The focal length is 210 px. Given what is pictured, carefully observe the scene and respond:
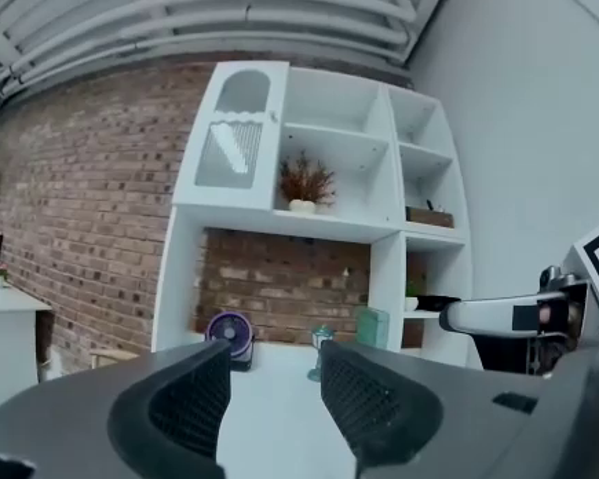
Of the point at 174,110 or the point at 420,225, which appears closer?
the point at 420,225

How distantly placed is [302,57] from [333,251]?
1.313 metres

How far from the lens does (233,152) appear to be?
0.595m

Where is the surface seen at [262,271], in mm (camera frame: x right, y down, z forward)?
(-152, 134, 841)

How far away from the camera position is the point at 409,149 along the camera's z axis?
27.63 inches

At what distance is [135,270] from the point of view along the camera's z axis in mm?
766

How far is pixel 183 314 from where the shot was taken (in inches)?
25.54

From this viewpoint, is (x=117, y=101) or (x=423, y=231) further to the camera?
(x=117, y=101)

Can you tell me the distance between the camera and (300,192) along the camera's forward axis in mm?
730

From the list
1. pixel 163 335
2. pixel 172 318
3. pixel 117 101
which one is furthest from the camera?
pixel 117 101

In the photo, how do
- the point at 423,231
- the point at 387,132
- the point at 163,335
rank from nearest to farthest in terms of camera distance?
1. the point at 163,335
2. the point at 423,231
3. the point at 387,132

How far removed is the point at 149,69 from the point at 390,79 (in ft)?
5.600

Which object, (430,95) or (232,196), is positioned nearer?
(232,196)

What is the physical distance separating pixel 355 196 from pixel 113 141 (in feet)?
4.465

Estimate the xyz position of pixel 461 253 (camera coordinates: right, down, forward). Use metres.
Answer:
(0.579, 0.051, 0.654)

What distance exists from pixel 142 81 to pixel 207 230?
123.1 centimetres

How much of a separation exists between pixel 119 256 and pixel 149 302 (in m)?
0.271

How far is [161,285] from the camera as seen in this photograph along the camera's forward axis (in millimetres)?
497

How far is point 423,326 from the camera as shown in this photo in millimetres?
791

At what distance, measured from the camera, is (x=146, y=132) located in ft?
2.947

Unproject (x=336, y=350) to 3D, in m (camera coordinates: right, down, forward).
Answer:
(0.016, 0.044, 0.078)

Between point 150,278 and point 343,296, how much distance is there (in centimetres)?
84.6

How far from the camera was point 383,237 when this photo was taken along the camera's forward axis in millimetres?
723
